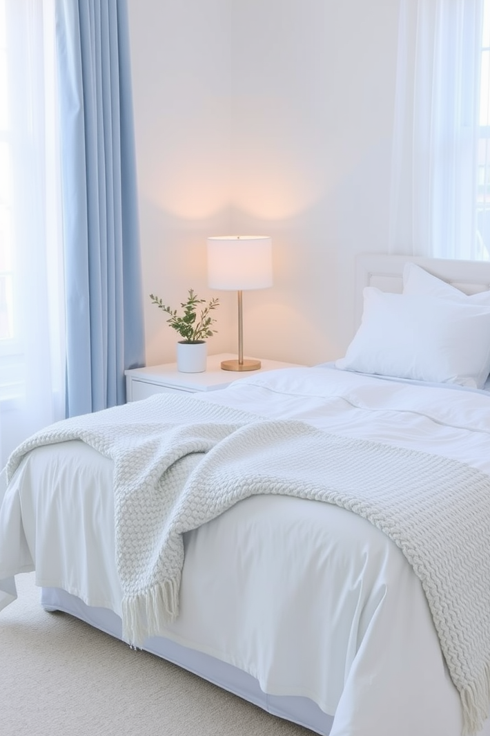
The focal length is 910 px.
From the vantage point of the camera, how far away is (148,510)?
7.52ft

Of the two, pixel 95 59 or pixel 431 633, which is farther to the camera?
pixel 95 59

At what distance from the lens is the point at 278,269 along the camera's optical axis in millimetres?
4525

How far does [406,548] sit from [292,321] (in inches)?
107

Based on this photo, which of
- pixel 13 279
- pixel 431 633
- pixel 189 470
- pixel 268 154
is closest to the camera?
pixel 431 633

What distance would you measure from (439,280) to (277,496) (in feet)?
5.95

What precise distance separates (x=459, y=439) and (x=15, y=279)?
6.66ft

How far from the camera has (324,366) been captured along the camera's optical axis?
3688 millimetres

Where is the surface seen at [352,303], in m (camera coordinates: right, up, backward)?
(0.50, 0.30, -4.23)

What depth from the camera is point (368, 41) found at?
3.97 meters

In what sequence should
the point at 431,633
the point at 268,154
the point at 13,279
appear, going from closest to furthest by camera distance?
the point at 431,633 < the point at 13,279 < the point at 268,154

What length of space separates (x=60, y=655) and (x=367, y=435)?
1057mm

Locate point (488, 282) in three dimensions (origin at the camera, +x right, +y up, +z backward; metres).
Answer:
(0.96, 0.33, -3.55)

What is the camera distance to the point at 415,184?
3797 mm

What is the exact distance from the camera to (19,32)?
142 inches

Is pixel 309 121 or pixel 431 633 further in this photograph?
pixel 309 121

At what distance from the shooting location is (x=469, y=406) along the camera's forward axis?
2.84 metres

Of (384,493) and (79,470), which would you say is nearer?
(384,493)

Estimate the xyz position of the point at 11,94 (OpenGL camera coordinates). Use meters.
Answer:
(-0.93, 1.09, -3.61)

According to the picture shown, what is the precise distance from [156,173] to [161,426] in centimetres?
196

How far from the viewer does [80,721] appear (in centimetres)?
227

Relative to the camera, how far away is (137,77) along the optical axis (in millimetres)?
4126

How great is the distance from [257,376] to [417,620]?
5.34 feet
